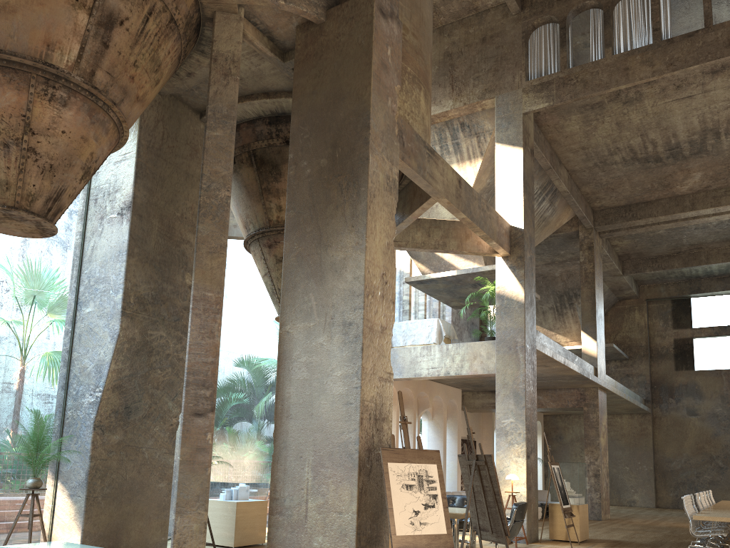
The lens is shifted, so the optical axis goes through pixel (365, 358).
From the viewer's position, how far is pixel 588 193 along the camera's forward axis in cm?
1822

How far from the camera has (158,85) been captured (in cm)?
712

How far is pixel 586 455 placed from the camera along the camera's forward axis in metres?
18.4

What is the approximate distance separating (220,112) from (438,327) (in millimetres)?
8648

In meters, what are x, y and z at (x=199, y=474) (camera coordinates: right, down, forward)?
(-1.64, 1.15, 6.23)

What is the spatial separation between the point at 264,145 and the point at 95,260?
2.95 metres

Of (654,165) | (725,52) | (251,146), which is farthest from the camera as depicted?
(654,165)

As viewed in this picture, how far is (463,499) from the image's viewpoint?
1107 cm

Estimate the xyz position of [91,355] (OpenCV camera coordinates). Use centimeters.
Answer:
(-356, -4, 816)

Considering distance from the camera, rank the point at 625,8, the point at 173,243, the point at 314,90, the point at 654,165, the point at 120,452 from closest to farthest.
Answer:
the point at 314,90
the point at 120,452
the point at 173,243
the point at 625,8
the point at 654,165

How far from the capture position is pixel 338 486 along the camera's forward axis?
19.9 feet

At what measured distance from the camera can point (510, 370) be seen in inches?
491

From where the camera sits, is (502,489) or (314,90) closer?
(314,90)

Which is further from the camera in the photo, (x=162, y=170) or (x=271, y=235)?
(x=271, y=235)

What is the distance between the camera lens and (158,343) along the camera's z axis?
844cm

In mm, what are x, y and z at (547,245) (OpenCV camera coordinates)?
(6151, -3797, 21076)

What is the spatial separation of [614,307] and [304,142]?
23.6m

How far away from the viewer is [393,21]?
23.5 feet

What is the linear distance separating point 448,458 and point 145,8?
15.8 metres

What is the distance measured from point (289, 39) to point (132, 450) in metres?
5.60

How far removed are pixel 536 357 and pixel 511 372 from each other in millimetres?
1779

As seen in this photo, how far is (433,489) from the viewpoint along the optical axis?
599cm

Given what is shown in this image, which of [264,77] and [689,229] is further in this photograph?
[689,229]
